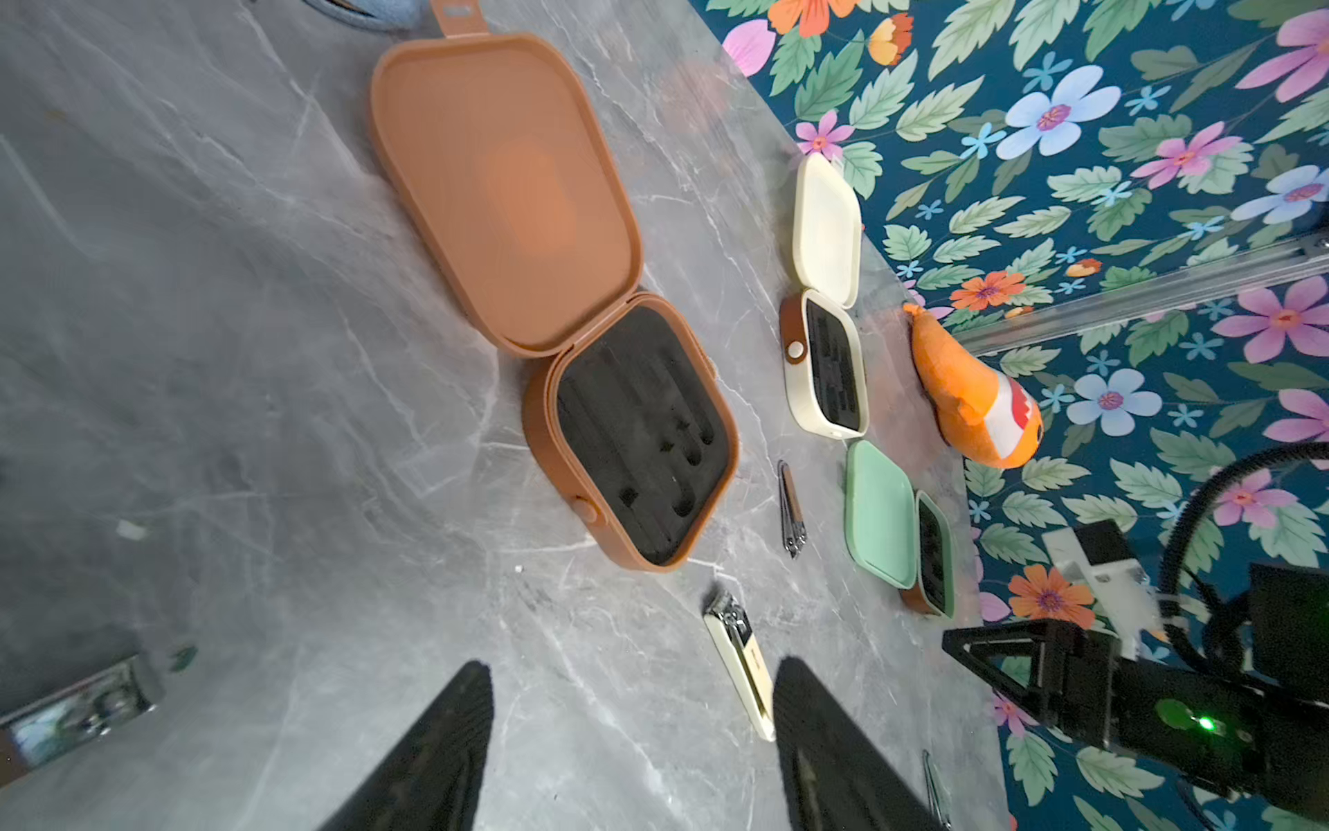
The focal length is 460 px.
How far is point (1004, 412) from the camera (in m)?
0.548
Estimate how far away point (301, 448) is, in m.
0.140
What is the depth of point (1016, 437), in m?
0.552
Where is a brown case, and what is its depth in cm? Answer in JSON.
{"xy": [491, 148], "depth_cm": 17.6}
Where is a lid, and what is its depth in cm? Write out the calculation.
Position in the image: (828, 220)
Opposite edges: (823, 293), (831, 165)
Size in pixels = √((831 − 823)² + (293 − 165)²) = 128 px
Physical size ≈ 10.4 cm
Depth = focal length × physical size ÷ size in pixels = 460 × 10.4 ÷ 128 = 37.4 cm
